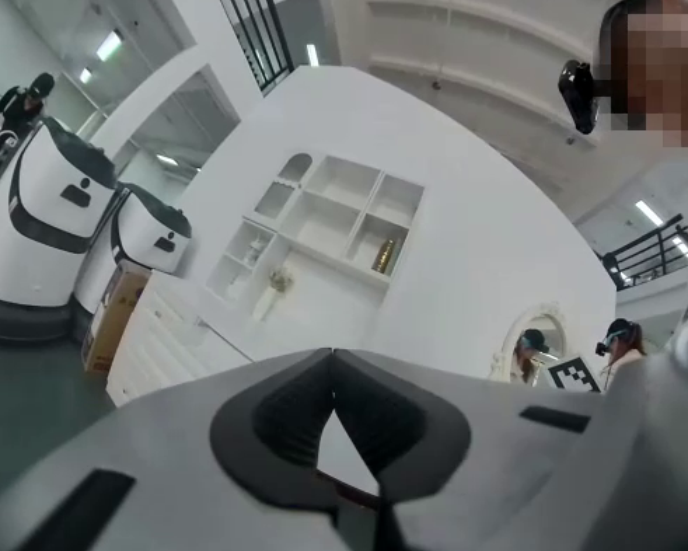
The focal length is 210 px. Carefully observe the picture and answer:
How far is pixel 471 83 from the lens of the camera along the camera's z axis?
3.105 metres

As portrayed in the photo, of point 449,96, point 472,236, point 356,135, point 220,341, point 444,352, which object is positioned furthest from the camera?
point 449,96

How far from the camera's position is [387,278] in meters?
1.070

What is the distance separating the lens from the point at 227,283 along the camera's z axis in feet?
4.480

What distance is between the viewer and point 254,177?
1651 mm

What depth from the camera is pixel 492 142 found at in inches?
163.47

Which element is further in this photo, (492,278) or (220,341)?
(492,278)

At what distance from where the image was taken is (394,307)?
128.6cm

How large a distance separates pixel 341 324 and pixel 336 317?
0.050m

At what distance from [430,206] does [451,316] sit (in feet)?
2.498

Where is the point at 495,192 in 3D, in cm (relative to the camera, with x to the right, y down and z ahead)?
(119.3, -60.9, 138.2)

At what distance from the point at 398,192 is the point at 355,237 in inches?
19.28

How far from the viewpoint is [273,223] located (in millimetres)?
1204

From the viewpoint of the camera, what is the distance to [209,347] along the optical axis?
0.784m

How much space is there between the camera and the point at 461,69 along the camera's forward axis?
9.829 ft

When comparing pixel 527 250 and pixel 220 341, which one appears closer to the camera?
pixel 220 341

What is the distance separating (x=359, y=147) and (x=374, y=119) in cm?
42.1

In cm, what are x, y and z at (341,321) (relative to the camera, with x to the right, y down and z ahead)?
(-1.6, 28.2, 128.6)

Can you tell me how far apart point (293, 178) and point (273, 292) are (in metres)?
0.792

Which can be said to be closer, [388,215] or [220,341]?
[220,341]

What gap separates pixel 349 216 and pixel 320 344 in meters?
0.814

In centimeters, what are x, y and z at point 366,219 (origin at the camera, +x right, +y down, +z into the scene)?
(13.8, -33.7, 124.2)

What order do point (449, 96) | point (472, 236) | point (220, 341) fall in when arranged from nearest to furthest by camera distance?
point (220, 341) → point (472, 236) → point (449, 96)
